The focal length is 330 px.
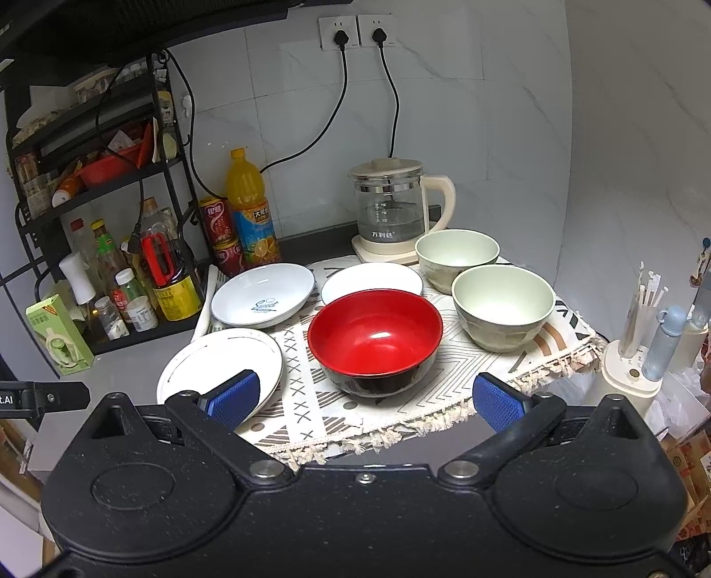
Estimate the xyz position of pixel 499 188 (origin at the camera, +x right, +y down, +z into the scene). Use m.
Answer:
(0.409, -0.321, 0.911)

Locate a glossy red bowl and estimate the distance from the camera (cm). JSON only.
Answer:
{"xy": [374, 340], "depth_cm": 47.6}

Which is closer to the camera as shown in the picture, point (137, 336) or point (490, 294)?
point (490, 294)

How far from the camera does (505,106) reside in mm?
776

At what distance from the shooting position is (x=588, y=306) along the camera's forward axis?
1050 mm

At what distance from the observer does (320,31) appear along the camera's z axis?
21.83 inches

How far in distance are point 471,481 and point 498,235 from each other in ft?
3.458

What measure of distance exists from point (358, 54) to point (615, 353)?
1008 millimetres

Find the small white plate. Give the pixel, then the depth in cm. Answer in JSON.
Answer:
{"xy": [372, 279], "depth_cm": 63.7}

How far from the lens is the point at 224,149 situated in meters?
0.638

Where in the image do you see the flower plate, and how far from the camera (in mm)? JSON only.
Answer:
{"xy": [213, 360], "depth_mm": 483}

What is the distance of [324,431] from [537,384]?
0.314 m

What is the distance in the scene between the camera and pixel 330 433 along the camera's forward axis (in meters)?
0.377

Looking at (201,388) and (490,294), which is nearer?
(201,388)

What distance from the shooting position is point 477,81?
71.9cm

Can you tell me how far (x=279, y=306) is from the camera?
0.615 m

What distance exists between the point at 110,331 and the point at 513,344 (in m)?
0.749

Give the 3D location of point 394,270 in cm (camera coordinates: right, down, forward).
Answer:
(5.6, -4.7, 63.1)

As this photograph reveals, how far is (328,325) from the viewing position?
1.488 feet

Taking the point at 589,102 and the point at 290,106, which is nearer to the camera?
the point at 290,106
